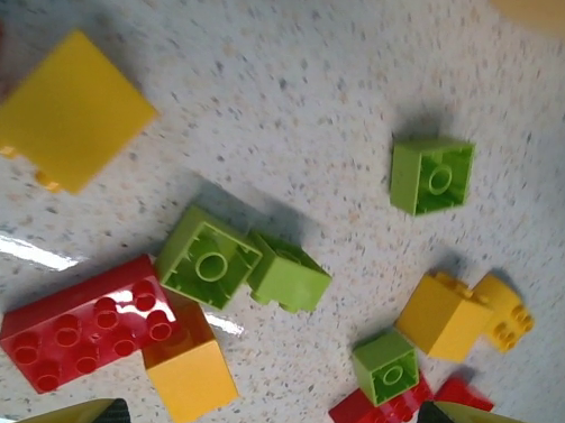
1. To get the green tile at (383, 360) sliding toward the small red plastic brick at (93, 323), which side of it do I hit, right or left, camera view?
Right
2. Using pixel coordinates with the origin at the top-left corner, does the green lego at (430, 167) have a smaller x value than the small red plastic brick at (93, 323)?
No
